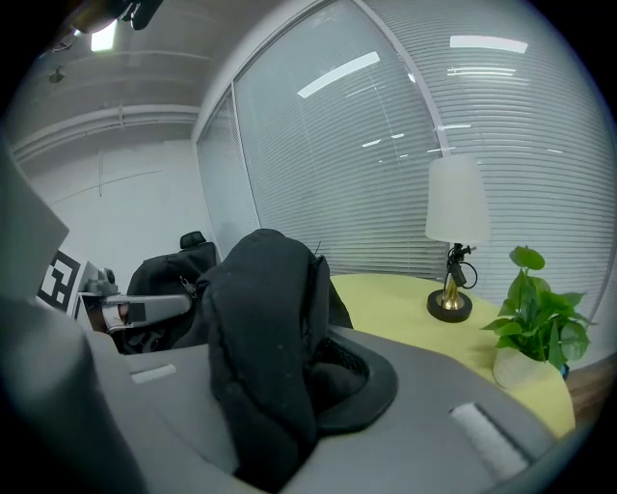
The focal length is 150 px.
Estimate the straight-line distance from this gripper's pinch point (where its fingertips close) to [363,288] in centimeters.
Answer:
54.2

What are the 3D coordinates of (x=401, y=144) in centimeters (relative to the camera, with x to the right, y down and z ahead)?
(35.5, -39.6, 43.7)

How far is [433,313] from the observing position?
327 millimetres

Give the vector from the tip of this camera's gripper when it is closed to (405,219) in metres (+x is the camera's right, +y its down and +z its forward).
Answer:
(0.395, -0.165, 0.416)

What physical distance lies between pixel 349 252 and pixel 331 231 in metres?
0.143

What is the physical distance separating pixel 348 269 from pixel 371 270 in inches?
4.82

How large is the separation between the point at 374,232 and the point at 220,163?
4.932ft

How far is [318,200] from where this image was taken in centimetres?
72.6

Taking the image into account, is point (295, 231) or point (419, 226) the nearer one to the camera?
point (419, 226)

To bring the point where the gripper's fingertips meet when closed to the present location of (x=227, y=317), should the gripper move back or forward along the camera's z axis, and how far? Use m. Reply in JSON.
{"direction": "back", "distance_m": 0.038}

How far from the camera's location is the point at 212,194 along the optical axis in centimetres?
145.9

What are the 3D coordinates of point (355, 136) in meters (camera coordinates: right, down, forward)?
(0.197, -0.476, 0.523)

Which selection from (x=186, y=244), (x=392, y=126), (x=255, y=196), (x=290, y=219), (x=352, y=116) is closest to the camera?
(x=392, y=126)

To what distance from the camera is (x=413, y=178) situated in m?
0.458

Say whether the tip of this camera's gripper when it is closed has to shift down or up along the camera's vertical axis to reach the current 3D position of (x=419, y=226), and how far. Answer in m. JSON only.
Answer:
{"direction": "up", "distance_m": 0.136}

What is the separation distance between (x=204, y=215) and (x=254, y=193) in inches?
50.15

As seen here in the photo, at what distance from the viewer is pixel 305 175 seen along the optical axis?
2.373 feet

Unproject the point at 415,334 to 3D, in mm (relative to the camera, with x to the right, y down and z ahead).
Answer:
(276, 228, 298)

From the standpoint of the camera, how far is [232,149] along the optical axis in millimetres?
1005

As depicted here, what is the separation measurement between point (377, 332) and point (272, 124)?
113.9 cm

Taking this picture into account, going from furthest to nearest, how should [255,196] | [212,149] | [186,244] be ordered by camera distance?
[186,244]
[212,149]
[255,196]

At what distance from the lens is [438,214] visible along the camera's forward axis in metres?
0.266

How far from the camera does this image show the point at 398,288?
51.1 cm

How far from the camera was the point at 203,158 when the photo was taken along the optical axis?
140.3 centimetres

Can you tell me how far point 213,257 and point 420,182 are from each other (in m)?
2.176

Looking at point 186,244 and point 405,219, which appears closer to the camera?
point 405,219
